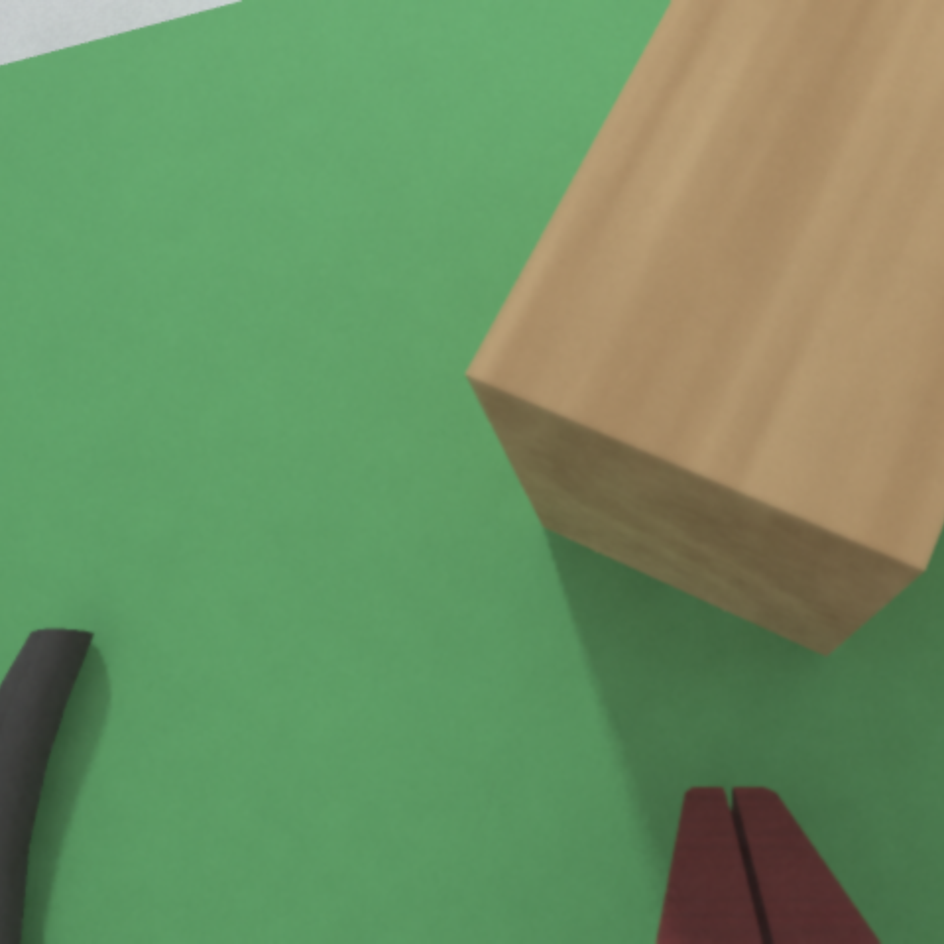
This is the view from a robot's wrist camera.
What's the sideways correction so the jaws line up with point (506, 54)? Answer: 0.025 meters left
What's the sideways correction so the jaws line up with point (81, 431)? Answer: 0.078 meters left
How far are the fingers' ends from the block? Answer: 0.055 meters
